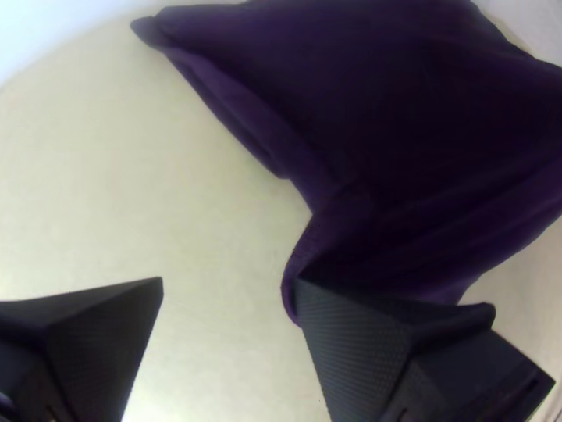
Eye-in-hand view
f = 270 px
Measured from the camera, the point at (295,181) is 18.1 centimetres away.
From the viewpoint of this photo, the point at (20,219) is 16.1 centimetres away.
For the point at (175,234) versus the point at (326,351), the deeper object is the point at (175,234).
Along the camera's viewing axis, the point at (32,276) is 14.7 centimetres out.
The point at (301,209) has a depth from the camera of 18.1 centimetres.
